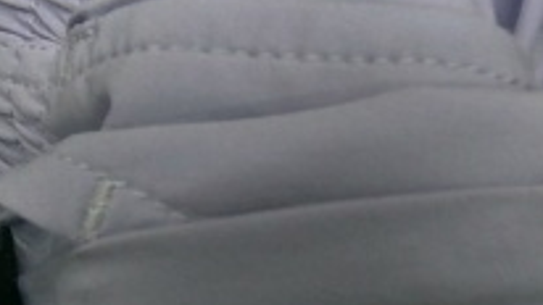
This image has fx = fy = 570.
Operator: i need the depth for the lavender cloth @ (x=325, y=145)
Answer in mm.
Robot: The lavender cloth @ (x=325, y=145) sits about 68 mm away.
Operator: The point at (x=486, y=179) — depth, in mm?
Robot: Around 66 mm.
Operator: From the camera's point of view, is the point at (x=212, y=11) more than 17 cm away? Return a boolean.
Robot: False
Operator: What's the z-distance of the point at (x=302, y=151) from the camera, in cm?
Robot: 6.8 cm or so.
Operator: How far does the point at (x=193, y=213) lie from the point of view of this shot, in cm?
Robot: Its depth is about 6.7 cm.
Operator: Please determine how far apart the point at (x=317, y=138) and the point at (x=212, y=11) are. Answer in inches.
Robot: Around 0.9 in.
